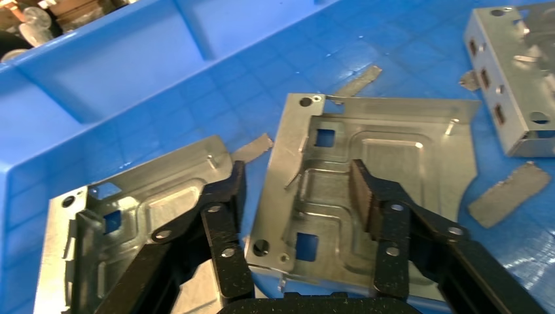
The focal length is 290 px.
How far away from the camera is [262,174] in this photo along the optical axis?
0.749ft

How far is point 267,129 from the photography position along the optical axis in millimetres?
252

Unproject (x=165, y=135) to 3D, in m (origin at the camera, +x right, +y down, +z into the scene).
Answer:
(-0.108, -0.024, 0.272)

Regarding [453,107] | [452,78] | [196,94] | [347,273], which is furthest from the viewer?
[196,94]

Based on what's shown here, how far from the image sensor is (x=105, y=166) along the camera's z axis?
0.266 meters

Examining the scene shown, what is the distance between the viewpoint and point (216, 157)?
0.229m

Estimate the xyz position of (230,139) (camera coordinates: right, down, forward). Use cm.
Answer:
(-4.2, -1.9, 25.3)

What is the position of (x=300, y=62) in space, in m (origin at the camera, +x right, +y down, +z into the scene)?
(0.023, -0.100, 0.291)

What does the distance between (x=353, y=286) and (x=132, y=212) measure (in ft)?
0.550

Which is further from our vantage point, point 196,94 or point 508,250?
point 196,94

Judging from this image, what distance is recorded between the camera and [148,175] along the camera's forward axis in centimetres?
22.6

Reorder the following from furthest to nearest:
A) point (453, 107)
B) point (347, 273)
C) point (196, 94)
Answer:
1. point (196, 94)
2. point (453, 107)
3. point (347, 273)

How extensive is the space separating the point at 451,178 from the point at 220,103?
0.208 meters

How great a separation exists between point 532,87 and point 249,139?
0.206m

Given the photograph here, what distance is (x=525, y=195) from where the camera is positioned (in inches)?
7.21

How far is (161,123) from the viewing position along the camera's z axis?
282 mm

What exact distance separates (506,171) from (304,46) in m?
0.213

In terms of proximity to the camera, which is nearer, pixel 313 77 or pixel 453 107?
pixel 453 107

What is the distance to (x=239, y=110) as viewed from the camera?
0.271m

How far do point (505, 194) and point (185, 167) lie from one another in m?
0.229

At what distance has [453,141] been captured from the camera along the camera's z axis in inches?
7.89

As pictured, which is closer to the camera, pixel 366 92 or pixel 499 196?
pixel 499 196

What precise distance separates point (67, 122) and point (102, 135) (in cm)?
3.4
